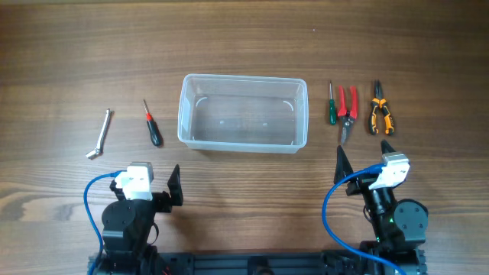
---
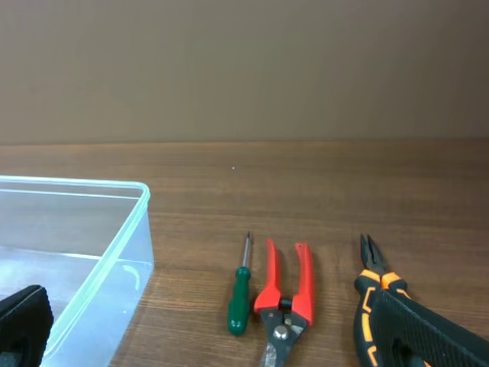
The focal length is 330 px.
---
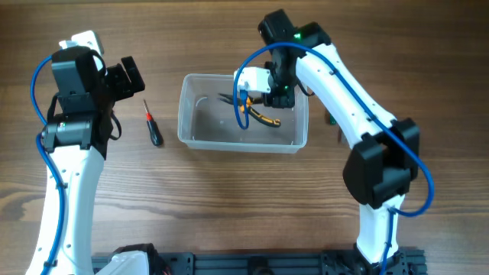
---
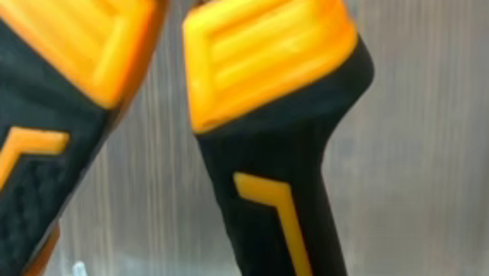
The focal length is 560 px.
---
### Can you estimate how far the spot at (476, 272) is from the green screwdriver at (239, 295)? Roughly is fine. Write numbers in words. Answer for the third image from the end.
nine inches

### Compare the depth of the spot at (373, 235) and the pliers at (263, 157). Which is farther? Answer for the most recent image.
the spot at (373, 235)

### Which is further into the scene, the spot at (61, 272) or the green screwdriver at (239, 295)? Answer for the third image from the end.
the spot at (61, 272)

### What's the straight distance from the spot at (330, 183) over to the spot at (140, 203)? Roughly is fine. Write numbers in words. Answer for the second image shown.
twelve inches

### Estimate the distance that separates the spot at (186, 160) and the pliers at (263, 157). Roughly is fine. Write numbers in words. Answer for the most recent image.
six inches

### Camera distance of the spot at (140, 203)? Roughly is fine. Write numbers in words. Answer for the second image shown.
eleven inches

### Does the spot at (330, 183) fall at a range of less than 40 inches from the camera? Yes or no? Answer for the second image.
yes

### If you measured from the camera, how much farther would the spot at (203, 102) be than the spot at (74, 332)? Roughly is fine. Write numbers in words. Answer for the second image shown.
sixteen inches

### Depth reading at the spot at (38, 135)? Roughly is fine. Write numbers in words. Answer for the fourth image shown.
three inches

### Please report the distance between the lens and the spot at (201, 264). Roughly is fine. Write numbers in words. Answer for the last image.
nine inches

